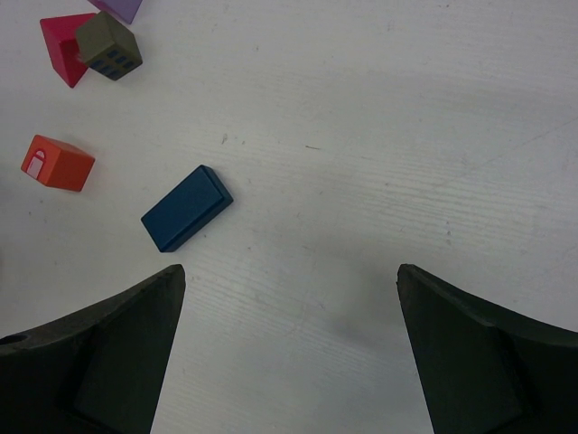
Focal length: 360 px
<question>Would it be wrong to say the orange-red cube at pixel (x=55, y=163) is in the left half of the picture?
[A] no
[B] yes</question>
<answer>[A]</answer>
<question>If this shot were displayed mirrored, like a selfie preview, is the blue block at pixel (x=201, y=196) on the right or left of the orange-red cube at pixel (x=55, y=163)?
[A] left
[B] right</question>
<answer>[A]</answer>
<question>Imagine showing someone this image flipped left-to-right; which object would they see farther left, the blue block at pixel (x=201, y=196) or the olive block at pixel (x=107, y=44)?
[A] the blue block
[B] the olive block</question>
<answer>[A]</answer>
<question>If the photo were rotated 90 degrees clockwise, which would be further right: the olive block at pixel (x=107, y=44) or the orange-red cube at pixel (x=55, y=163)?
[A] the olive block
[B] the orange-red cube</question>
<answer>[A]</answer>
